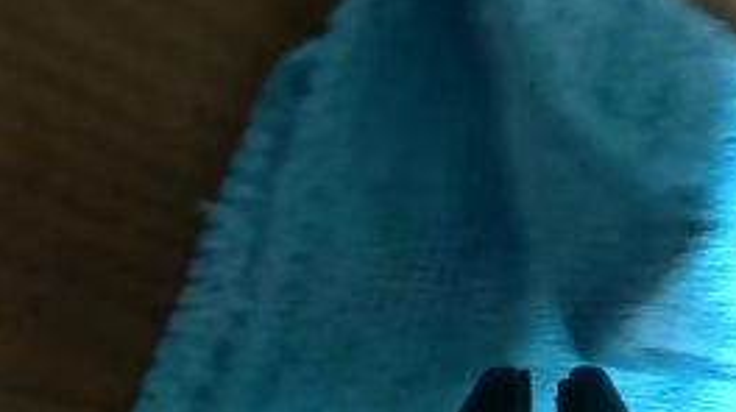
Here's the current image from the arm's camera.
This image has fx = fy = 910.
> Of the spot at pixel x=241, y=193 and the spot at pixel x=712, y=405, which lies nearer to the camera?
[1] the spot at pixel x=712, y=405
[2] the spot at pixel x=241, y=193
[2] the spot at pixel x=241, y=193
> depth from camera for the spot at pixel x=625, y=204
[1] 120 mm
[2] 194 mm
[1] 120 mm
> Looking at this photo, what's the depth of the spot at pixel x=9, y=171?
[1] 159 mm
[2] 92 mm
[2] 92 mm
